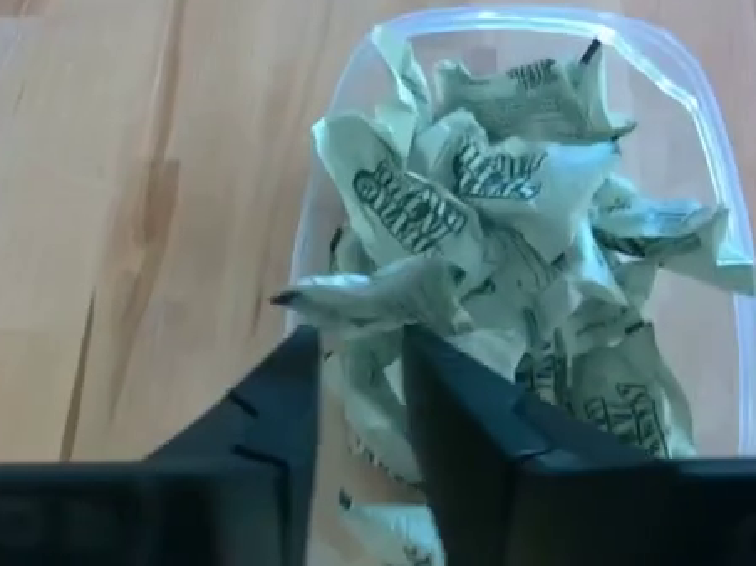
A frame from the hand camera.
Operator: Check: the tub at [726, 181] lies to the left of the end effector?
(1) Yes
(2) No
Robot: (2)
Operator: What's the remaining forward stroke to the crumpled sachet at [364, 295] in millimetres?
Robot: 8 millimetres
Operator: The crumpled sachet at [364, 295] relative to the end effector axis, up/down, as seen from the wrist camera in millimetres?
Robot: 9 millimetres up
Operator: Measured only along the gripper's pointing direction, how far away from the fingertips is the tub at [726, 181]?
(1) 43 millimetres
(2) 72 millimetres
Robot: (2)
